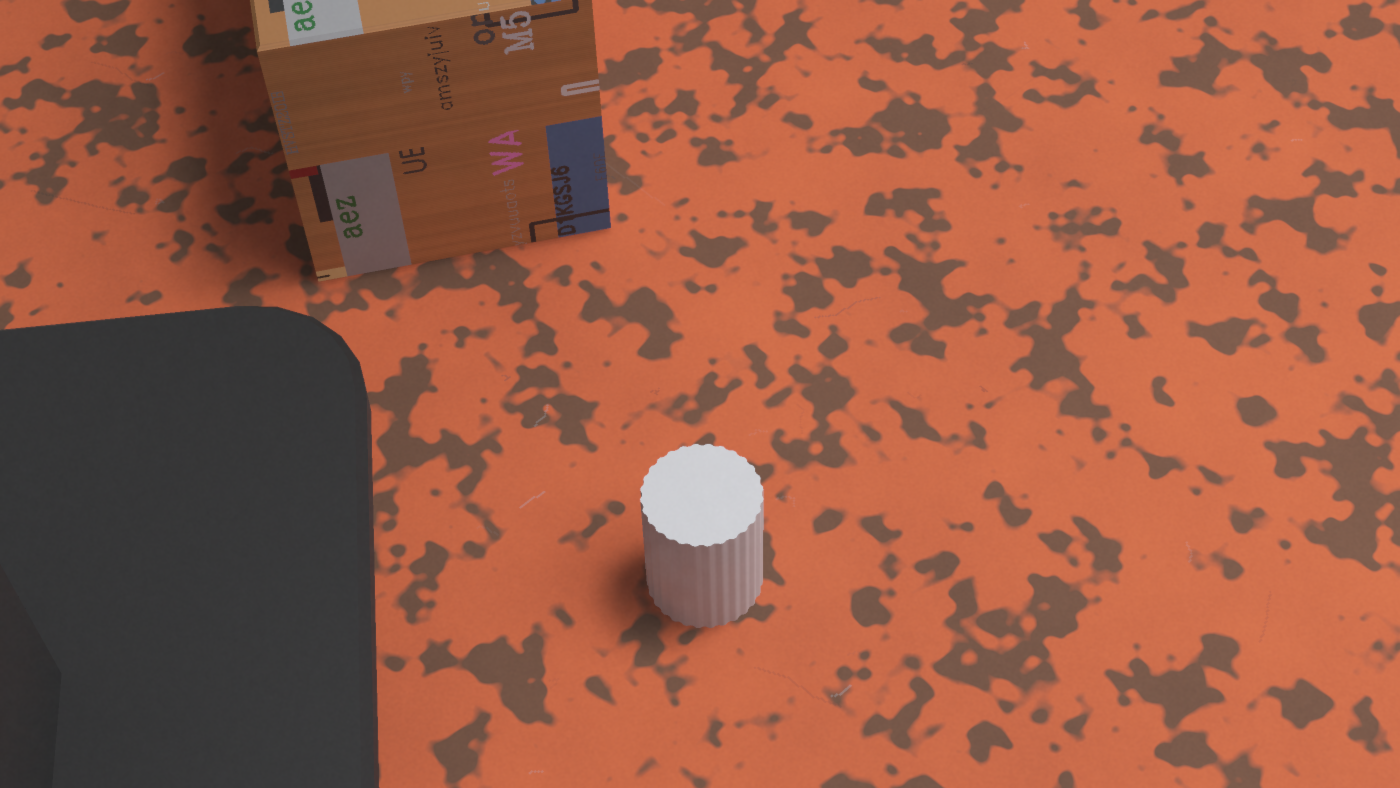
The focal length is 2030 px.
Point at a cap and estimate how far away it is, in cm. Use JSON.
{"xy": [703, 535], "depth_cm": 35.3}
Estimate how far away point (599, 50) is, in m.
0.466
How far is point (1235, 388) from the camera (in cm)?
40.4
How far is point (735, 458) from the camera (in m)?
0.363
